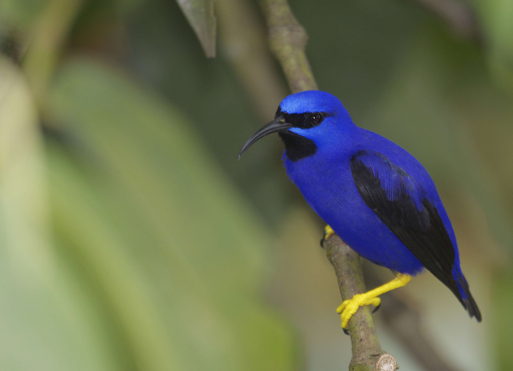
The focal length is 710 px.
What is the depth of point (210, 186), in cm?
23.5
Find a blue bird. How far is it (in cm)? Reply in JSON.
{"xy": [368, 194], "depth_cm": 22.1}
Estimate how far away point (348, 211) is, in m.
0.223
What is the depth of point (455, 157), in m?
0.275
